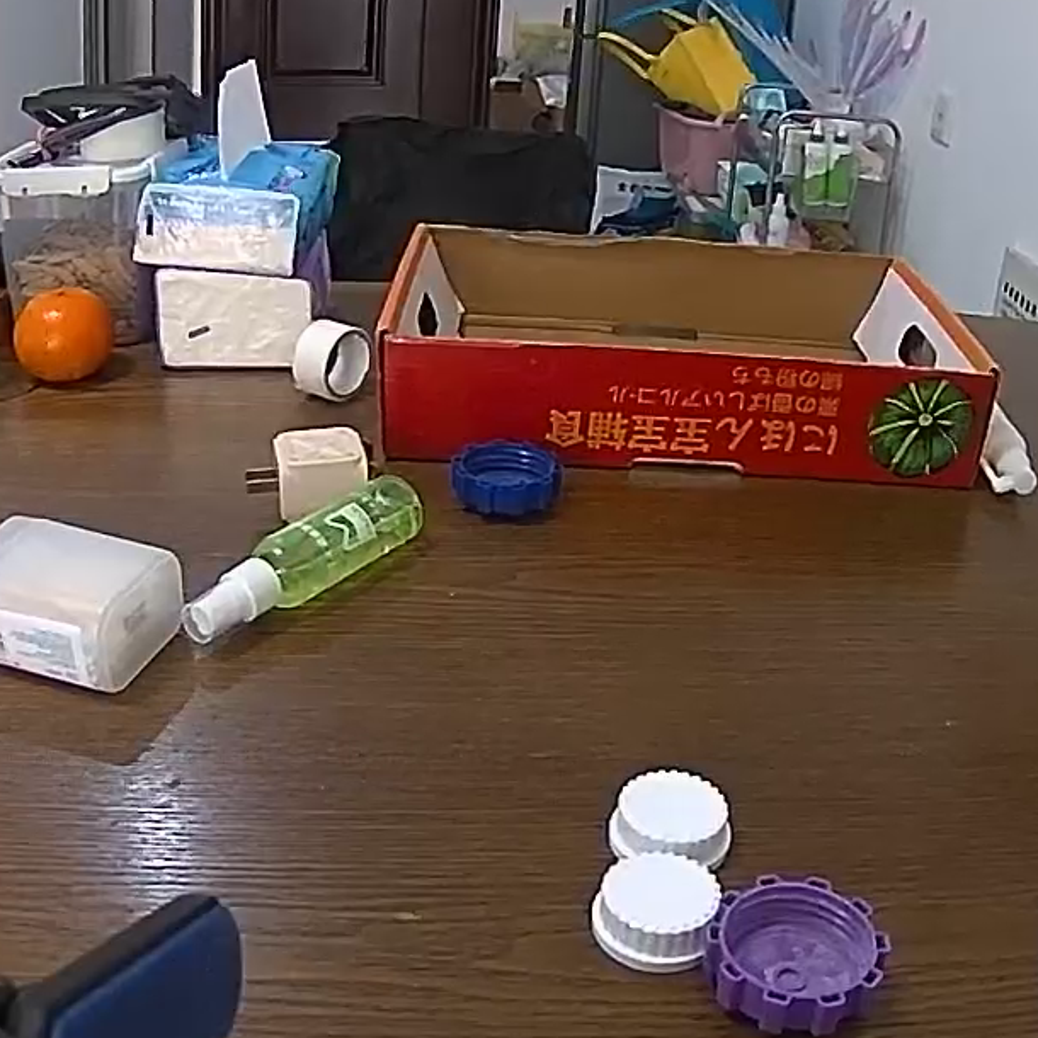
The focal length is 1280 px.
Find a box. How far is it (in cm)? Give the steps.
Pixel: (603, 351)
Edge pixels: (380, 339), (995, 372)
Span in the image = √((995 - 380)² + (372 - 339)²) = 616 px
True span ≈ 33.0 cm
Depth = focal length · true span / span in the image = 1280 · 33.0 / 616 = 68.6 cm
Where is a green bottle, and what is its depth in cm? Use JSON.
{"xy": [319, 552], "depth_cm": 52.1}
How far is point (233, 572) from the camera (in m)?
0.50
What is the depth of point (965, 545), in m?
0.63
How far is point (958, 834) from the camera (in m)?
0.44
